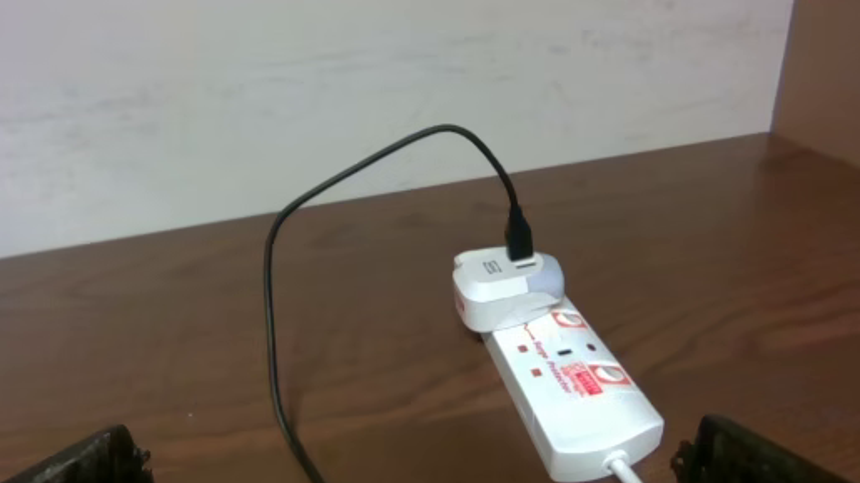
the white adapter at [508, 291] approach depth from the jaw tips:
236 millimetres
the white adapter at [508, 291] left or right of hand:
Right
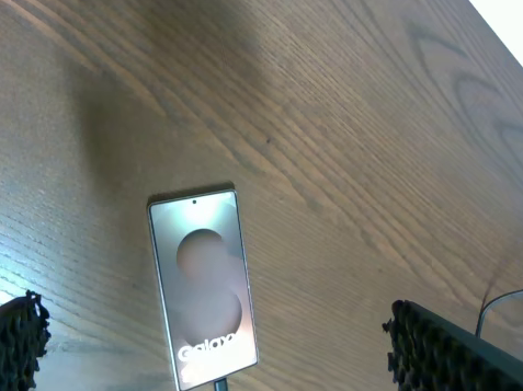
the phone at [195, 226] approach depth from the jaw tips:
183 millimetres
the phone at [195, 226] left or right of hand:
Left
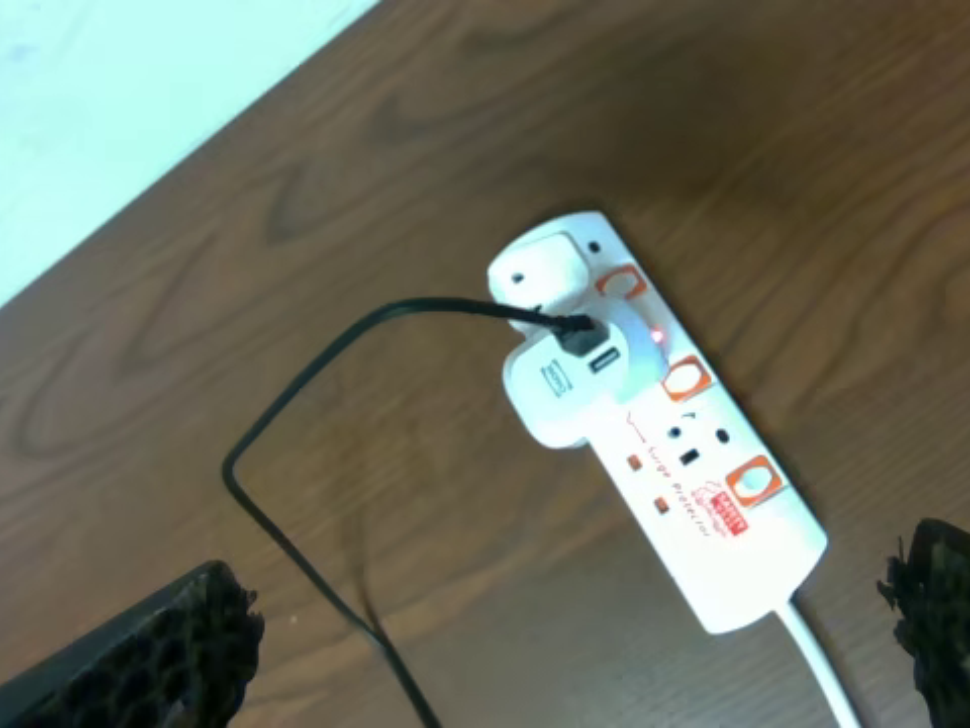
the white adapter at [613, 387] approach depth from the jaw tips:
179 millimetres
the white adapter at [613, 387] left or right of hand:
Right
